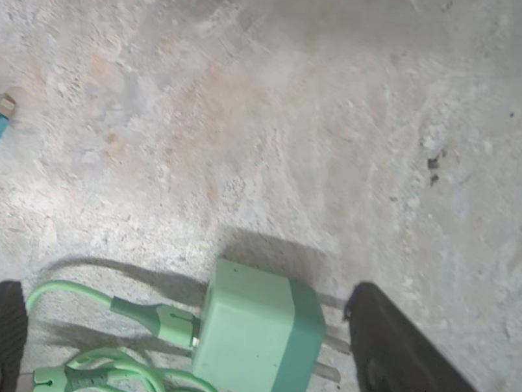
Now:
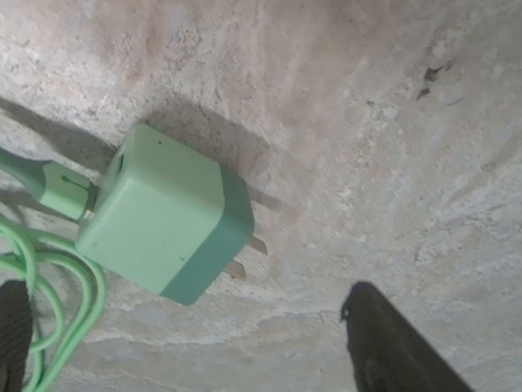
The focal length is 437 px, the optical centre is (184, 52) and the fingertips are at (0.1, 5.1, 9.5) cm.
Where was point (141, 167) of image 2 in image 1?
[224, 292]
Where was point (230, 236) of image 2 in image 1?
[308, 338]
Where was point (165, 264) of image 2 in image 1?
[262, 373]
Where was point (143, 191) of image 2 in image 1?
[229, 311]
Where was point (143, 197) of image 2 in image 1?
[231, 316]
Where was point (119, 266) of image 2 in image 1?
[228, 383]
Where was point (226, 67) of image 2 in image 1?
[269, 199]
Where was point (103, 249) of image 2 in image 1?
[212, 368]
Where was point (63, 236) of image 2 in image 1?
[183, 370]
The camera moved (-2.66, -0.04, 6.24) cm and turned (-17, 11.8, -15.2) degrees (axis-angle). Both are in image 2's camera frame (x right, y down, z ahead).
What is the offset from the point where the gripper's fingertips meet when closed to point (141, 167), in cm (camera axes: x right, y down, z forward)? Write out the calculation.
Same point in image 1: (224, 292)
Lens distortion: small, but non-square pixels can throw off triangulation
Estimated depth: about 13.0 cm
Right of the camera: about -1.3 cm
Down from the camera: about 3.2 cm
From the fingertips = (right, down, depth) - fingertips = (-1.3, 3.2, 13.0) - (0.1, 5.1, 9.5) = (-1.4, -1.9, 3.5) cm
Between the fingers? no
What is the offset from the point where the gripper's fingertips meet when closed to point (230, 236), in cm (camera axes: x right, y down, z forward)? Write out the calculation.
Same point in image 1: (308, 338)
Lens distortion: small, but non-square pixels can throw off triangulation
Estimated depth: about 13.7 cm
Right of the camera: about 1.5 cm
Down from the camera: about 5.4 cm
From the fingertips = (right, down, depth) - fingertips = (1.5, 5.4, 13.7) - (0.1, 5.1, 9.5) = (1.4, 0.3, 4.2) cm
Between the fingers? no
